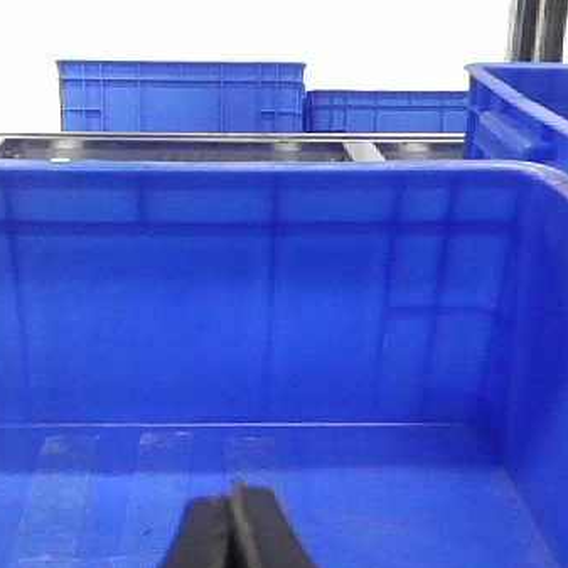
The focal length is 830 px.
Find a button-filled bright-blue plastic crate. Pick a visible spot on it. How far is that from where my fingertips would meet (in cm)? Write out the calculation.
Where the fingertips would meet: at (237, 555), depth ≈ 11.7 cm
Button-filled bright-blue plastic crate: at (107, 95), depth ≈ 141.3 cm
Forward = object depth − fingertip depth = 141.3 − 11.7 = 129.6 cm
Right of the fingertips ≈ -18.8 cm
Down from the fingertips ≈ -42.7 cm
Distance = √(forward² + right² + down²) = √(129.6² + (-18.8)² + (-42.7)²) = 137.7 cm
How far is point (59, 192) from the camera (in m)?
0.42
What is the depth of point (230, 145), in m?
1.10
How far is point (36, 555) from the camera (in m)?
0.40
